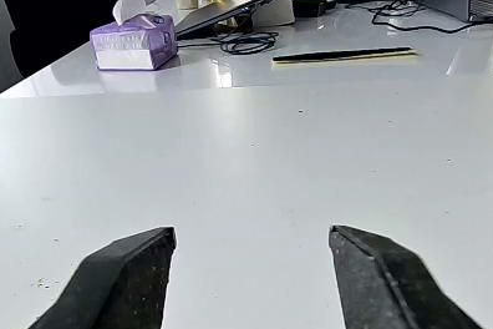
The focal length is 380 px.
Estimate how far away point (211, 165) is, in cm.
35.9
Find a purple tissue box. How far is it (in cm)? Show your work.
Position in the image: (132, 41)
Edge pixels: (91, 42), (176, 42)
Apparent size = 176 - 91 = 85 px
True size ≈ 14.4 cm
Distance from the camera = focal length · true size / apparent size = 380 · 14.4 / 85 = 64.4 cm
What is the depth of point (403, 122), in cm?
41.1
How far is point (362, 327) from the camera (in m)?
0.077
